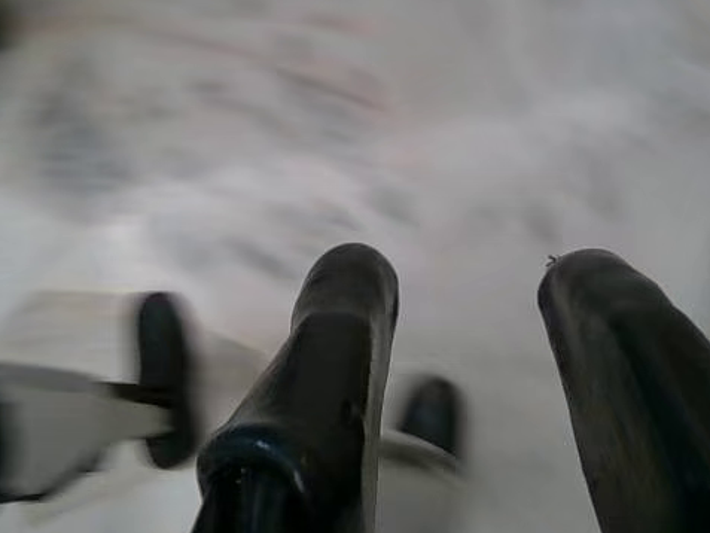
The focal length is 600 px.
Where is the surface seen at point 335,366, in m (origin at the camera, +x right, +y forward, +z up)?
(-0.002, 0.067, -0.011)

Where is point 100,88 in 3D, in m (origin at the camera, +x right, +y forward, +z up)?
(-0.347, 0.810, 0.243)

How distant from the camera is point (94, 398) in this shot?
1.540ft

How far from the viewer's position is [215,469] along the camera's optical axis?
62 mm

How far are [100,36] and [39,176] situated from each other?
0.209 m

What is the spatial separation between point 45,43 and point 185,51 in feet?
0.695

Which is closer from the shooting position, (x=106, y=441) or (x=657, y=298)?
(x=657, y=298)

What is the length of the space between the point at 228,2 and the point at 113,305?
0.421 m

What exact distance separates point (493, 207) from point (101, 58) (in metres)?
0.571

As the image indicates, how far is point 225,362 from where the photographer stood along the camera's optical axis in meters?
0.670

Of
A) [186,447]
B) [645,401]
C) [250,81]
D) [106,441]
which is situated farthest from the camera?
[250,81]

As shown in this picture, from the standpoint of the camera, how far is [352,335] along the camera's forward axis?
0.072 m

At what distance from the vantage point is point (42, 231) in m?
0.804

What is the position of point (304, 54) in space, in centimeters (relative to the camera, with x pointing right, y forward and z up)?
(-6.5, 75.4, 27.2)

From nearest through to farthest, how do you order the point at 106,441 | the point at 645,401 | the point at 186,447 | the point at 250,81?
the point at 645,401
the point at 106,441
the point at 186,447
the point at 250,81

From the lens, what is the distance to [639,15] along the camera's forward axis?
0.730 meters

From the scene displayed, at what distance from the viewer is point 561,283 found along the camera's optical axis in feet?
0.308

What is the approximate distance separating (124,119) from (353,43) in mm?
323

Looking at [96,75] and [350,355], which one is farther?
[96,75]

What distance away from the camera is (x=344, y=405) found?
6.4 cm

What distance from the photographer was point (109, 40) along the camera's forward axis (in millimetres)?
811

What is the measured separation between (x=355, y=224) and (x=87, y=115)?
424 mm
